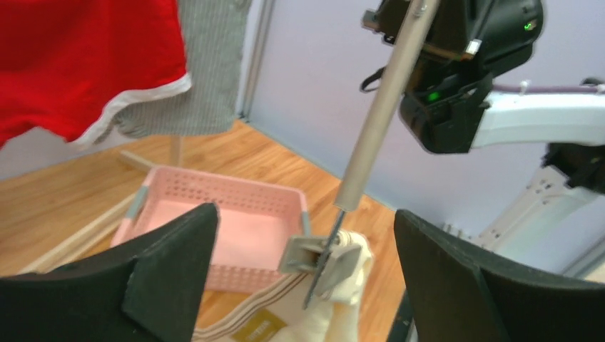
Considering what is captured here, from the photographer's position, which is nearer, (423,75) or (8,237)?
(423,75)

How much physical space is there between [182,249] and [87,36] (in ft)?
1.06

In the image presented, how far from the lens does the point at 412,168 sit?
863mm

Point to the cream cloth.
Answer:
(342, 317)

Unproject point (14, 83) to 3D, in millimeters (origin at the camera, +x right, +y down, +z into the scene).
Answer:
(-286, -88, 297)

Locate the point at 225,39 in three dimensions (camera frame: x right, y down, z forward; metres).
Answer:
(-0.115, -0.187, 0.425)

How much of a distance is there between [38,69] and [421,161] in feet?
2.60

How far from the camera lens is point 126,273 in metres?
0.07

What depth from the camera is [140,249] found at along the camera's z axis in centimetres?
9.1

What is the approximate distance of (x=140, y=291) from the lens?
81 mm

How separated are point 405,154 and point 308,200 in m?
0.31

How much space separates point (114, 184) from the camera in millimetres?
617

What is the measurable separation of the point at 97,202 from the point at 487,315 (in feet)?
2.18

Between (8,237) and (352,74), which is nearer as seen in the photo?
(8,237)

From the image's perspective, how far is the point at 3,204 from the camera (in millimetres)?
511

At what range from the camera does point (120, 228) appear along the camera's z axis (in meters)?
0.44

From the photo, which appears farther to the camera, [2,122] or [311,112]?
[311,112]

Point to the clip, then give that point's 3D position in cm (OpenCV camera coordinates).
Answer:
(342,268), at (1.7, 4.6, 15.0)

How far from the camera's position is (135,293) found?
0.08 metres
